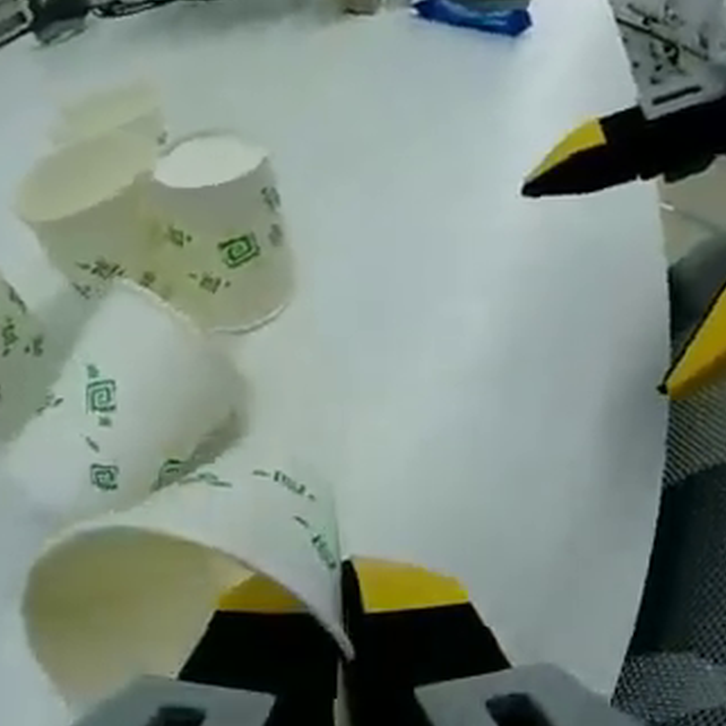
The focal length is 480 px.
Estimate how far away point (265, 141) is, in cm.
36.2
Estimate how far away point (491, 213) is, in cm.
30.5
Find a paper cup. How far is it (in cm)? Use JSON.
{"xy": [225, 258], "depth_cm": 21.0}
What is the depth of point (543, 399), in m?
0.220
